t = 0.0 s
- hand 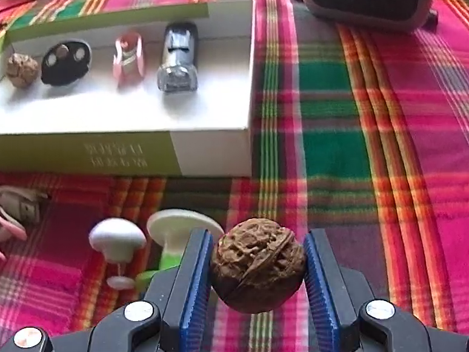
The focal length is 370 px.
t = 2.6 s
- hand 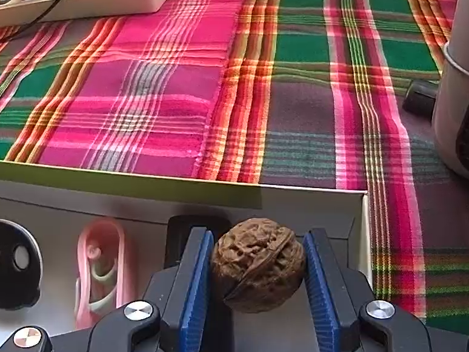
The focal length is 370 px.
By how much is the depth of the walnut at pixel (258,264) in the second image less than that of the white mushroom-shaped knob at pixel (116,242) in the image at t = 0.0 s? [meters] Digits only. 0.05
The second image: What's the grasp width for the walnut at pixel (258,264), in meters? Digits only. 0.03
